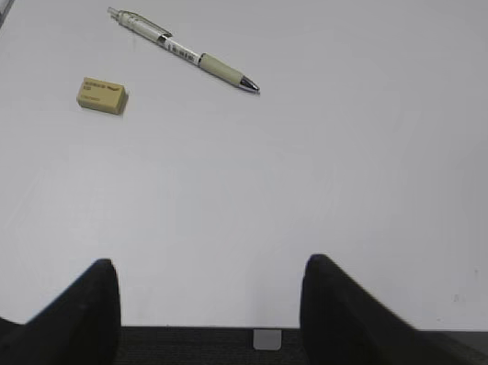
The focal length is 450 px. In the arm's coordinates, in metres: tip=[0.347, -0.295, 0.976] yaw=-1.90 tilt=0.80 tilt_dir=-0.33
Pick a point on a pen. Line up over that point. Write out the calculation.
Pen: pixel (130, 20)
Spot straight below the gripper: (206, 362)
Gap right in the picture ≈ -0.064 m
Gap up in the picture ≈ 0.254 m
Picture right, in the arm's axes = (cos(yaw), sin(yaw)) = (cos(-1.90), sin(-1.90)) = (-0.323, -0.946)
Picture up, in the arm's axes = (-sin(yaw), cos(yaw)) = (0.946, -0.323)
Move = gap right × picture right + gap up × picture up = -0.064 × (-0.323, -0.946) + 0.254 × (0.946, -0.323) = (0.261, -0.021) m
New position = tip + move = (0.347, -0.295) + (0.261, -0.021) = (0.608, -0.316) m
Length of the move = √(0.261² + (-0.021)²) = 0.262 m
Lined up before moving (within 0.02 m)? 0.262 ≥ 0.02, so no
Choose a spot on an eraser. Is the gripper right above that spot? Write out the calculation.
Eraser: pixel (98, 94)
Spot straight below the gripper: (206, 362)
Gap right in the picture ≈ -0.084 m
Gap up in the picture ≈ 0.181 m
Picture right, in the arm's axes = (cos(yaw), sin(yaw)) = (cos(-1.90), sin(-1.90)) = (-0.323, -0.946)
Picture up, in the arm's axes = (-sin(yaw), cos(yaw)) = (0.946, -0.323)
Move = gap right × picture right + gap up × picture up = -0.084 × (-0.323, -0.946) + 0.181 × (0.946, -0.323) = (0.198, 0.021) m
New position = tip + move = (0.347, -0.295) + (0.198, 0.021) = (0.545, -0.274) m
Length of the move = √(0.198² + 0.021²) = 0.199 m
Lined up (within 0.02 m)? 0.199 ≥ 0.02, so no
